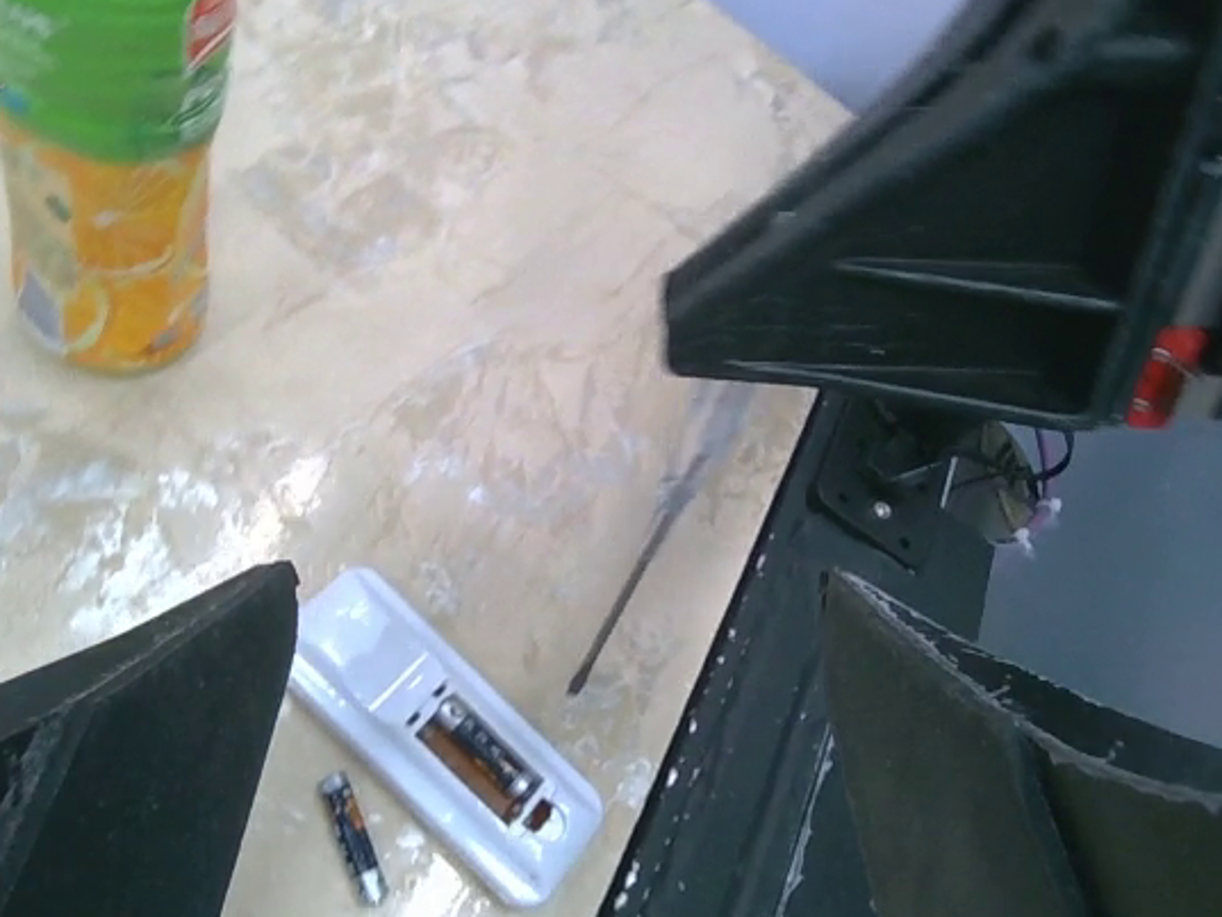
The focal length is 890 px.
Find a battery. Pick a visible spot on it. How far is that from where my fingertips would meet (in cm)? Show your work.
Where the fingertips would meet: pixel (552, 588), depth ≈ 14.8 cm
Battery: pixel (337, 792), depth ≈ 29.4 cm
Ahead = object depth - fingertip depth = 29.4 - 14.8 = 14.6 cm
Right of the fingertips ≈ -8.0 cm
Down from the fingertips ≈ 9.3 cm
Straight-line distance = sqrt(ahead^2 + right^2 + down^2) = sqrt(14.6^2 + (-8.0)^2 + 9.3^2) = 19.1 cm
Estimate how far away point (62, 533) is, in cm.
30.3
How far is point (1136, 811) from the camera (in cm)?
6.2
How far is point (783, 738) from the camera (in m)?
0.380
